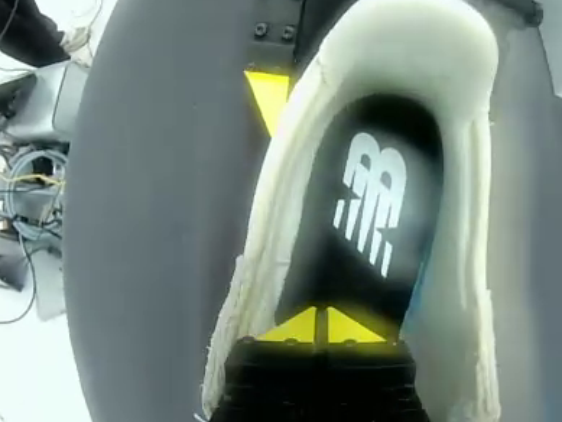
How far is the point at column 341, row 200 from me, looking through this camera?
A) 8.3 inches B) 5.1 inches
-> B) 5.1 inches
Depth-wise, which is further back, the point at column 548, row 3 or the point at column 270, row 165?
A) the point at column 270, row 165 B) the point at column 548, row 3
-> B) the point at column 548, row 3
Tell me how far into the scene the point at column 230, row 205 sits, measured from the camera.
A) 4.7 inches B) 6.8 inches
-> B) 6.8 inches
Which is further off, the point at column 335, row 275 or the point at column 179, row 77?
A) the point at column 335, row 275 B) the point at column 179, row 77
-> B) the point at column 179, row 77
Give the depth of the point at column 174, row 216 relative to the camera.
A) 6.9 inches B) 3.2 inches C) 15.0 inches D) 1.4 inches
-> A) 6.9 inches
